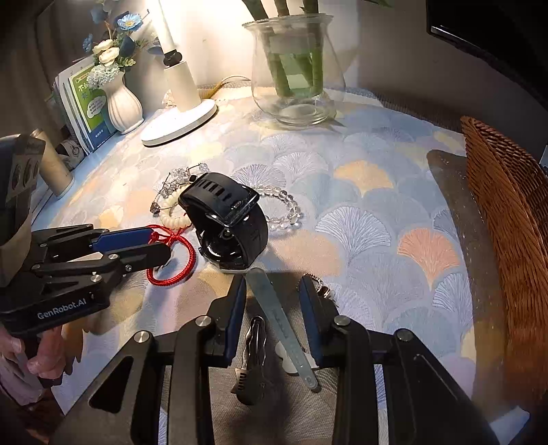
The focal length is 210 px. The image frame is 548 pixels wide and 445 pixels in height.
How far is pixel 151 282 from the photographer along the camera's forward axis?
14.7 cm

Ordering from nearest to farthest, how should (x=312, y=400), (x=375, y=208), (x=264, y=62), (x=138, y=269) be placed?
1. (x=312, y=400)
2. (x=138, y=269)
3. (x=375, y=208)
4. (x=264, y=62)

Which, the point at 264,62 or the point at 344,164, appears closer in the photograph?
the point at 344,164

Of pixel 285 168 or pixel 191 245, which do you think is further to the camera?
pixel 285 168

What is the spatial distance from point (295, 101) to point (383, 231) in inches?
8.62

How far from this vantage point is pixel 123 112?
377mm

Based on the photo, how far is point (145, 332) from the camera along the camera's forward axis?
0.066 metres

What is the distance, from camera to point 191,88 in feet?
1.044

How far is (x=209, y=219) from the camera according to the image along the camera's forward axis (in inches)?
5.96

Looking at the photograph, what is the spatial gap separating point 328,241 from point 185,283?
4.35 inches

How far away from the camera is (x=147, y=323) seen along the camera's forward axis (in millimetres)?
126

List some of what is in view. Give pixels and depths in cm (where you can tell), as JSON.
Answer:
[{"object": "black watch", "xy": [229, 223], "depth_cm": 10.3}, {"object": "white flower vase", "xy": [122, 103], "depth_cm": 36.0}, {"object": "wicker basket", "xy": [506, 219]}, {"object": "red cord", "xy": [178, 260]}, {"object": "small key clip", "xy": [253, 353], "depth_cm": 10.9}, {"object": "grey metal strip", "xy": [284, 329], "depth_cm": 11.5}]

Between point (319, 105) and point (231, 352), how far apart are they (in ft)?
0.982

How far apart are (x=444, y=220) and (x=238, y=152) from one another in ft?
0.764

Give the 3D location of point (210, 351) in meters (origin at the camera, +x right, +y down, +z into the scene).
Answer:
(-0.023, 0.045, 0.065)

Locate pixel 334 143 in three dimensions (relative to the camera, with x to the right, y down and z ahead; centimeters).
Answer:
(7.1, -9.8, 22.5)

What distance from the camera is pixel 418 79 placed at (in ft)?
0.727

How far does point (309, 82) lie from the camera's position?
0.738 feet
